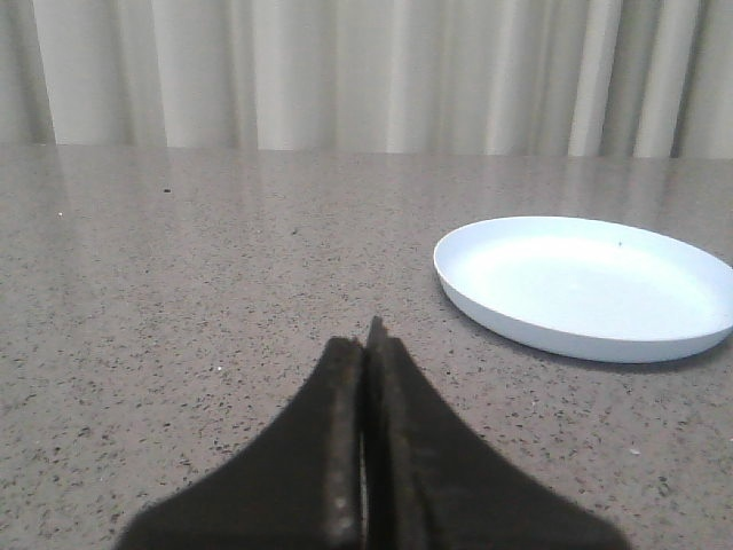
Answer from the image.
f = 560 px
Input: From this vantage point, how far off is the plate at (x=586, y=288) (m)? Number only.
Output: 0.370
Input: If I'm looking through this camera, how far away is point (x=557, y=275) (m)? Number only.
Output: 0.389
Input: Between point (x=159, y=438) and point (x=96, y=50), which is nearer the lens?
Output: point (x=159, y=438)
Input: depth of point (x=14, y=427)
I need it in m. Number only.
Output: 0.238
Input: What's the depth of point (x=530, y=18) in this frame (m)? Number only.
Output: 0.689
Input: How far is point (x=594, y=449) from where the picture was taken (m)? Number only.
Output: 0.229
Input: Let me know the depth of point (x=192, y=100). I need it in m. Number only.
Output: 0.744
